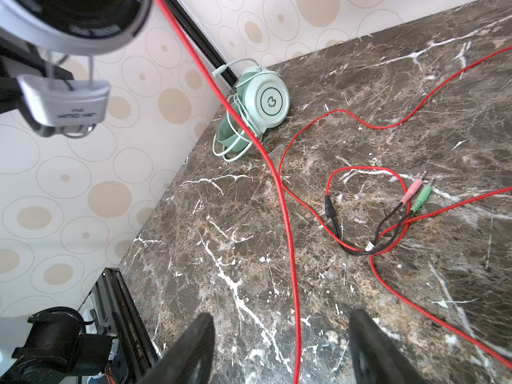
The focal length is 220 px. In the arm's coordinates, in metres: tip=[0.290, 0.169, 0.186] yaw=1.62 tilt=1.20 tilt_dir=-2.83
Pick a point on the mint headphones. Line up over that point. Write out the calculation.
Mint headphones: at (259, 101)
Going straight down, the gripper lands at: (380, 350)
Gap right in the image: about -0.112 m
Gap up in the image: about 0.397 m
Image right, in the arm's axes = (cos(yaw), sin(yaw)) = (cos(1.62), sin(1.62)) = (-0.049, 0.999)
Image up, in the arm's axes = (-sin(yaw), cos(yaw)) = (-0.999, -0.049)
Move = gap right * image right + gap up * image up = -0.112 * (-0.049, 0.999) + 0.397 * (-0.999, -0.049) = (-0.391, -0.131) m
New position = tip + move = (0.290, 0.169) + (-0.391, -0.131) = (-0.101, 0.038) m
Length of the move = sqrt((-0.391)^2 + (-0.131)^2) = 0.412 m
Already lined up (within 0.02 m)? 0.412 >= 0.02, so no
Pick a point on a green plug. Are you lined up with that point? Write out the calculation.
Green plug: at (426, 190)
Going straight down, the gripper lands at: (380, 350)
Gap right in the image: about 0.090 m
Gap up in the image: about 0.138 m
Image right, in the arm's axes = (cos(yaw), sin(yaw)) = (cos(1.62), sin(1.62)) = (-0.049, 0.999)
Image up, in the arm's axes = (-sin(yaw), cos(yaw)) = (-0.999, -0.049)
Move = gap right * image right + gap up * image up = 0.090 * (-0.049, 0.999) + 0.138 * (-0.999, -0.049) = (-0.142, 0.083) m
New position = tip + move = (0.290, 0.169) + (-0.142, 0.083) = (0.148, 0.252) m
Length of the move = sqrt((-0.142)^2 + 0.083^2) = 0.164 m
Lined up (within 0.02 m)? 0.164 >= 0.02, so no
